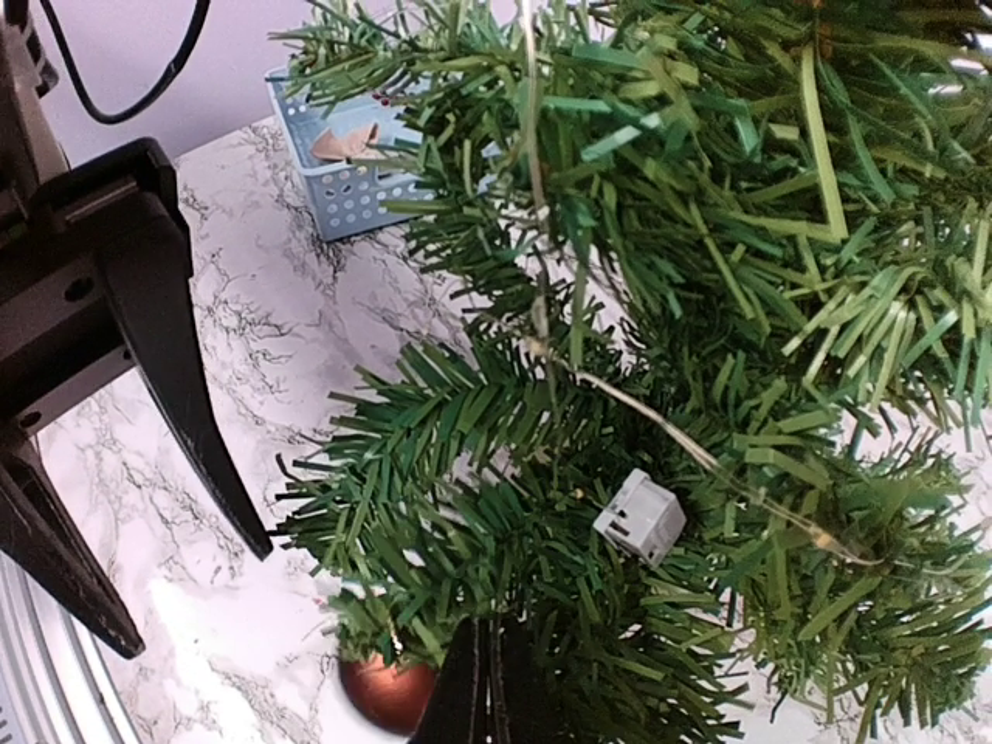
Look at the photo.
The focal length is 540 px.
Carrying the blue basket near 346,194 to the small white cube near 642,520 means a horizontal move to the right in the frame.
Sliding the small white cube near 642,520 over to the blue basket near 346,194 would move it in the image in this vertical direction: up.
